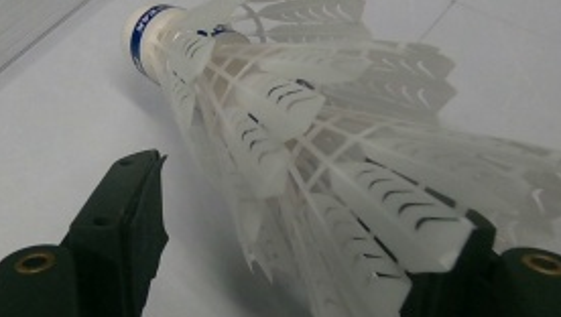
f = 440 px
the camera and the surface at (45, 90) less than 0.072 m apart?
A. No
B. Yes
A.
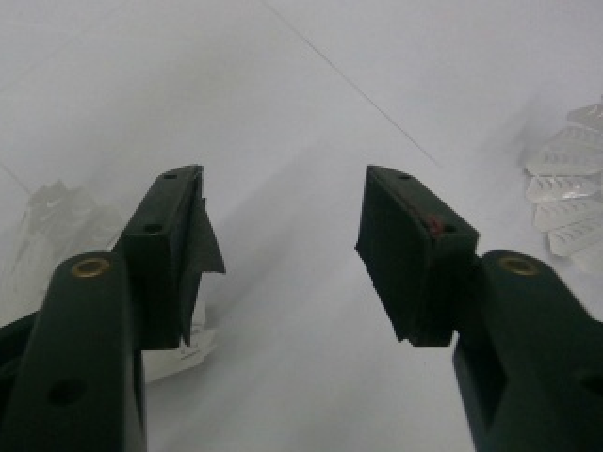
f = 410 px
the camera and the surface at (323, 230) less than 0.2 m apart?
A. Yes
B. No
A.
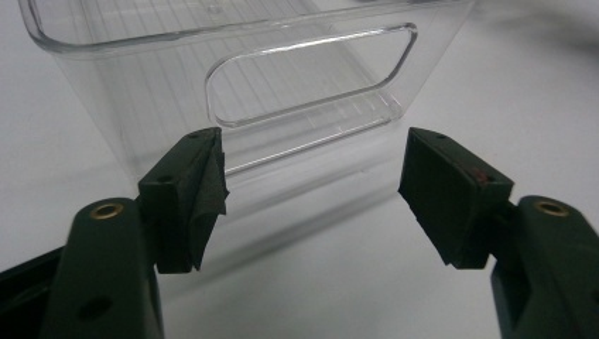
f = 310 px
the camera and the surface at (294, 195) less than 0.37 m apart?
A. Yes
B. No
A.
